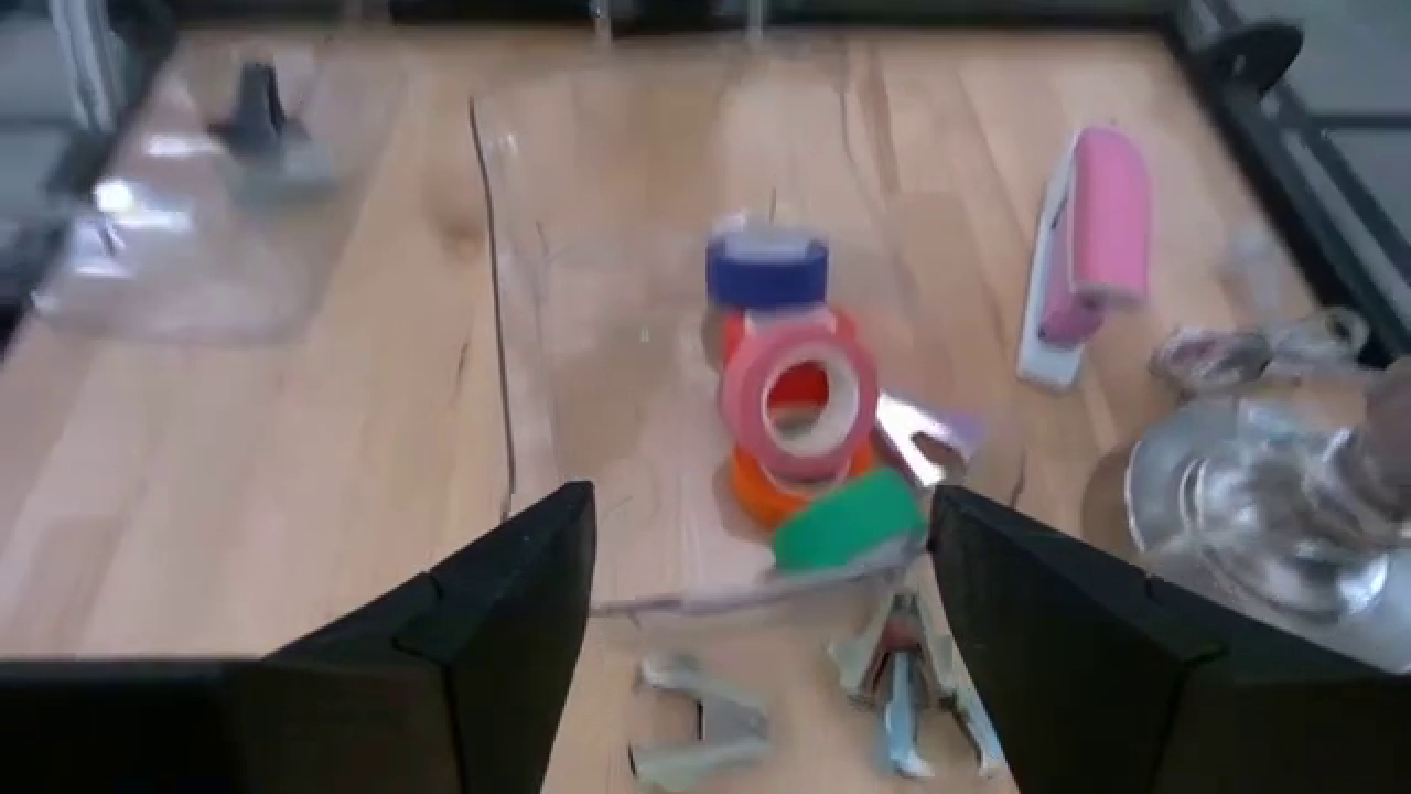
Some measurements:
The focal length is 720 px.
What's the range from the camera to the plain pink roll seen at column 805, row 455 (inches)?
11.5

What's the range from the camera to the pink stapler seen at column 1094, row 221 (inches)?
13.4

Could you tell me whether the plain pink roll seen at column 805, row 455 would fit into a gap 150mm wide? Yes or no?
yes

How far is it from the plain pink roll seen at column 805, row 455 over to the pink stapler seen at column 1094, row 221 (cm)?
18.8

